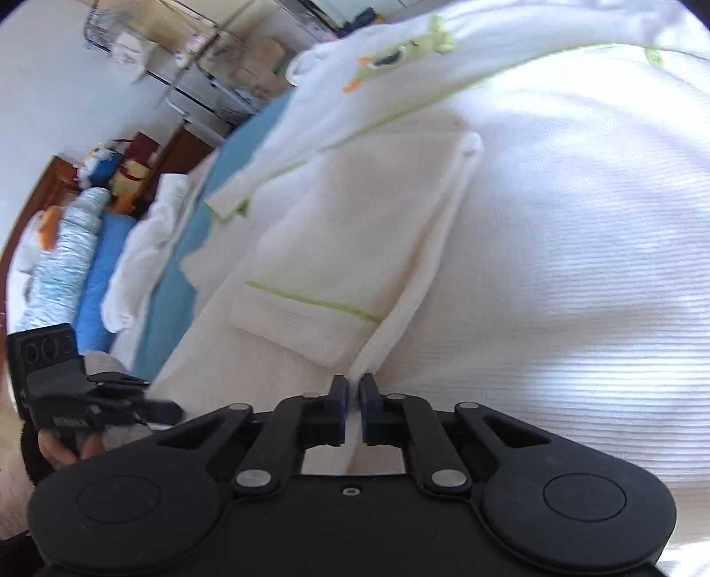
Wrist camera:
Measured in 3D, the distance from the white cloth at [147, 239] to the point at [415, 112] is 73.5cm.
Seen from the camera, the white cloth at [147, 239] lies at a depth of 70.0cm.
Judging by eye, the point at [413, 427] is 7.9cm from the camera.
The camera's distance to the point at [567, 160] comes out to 13.2cm.
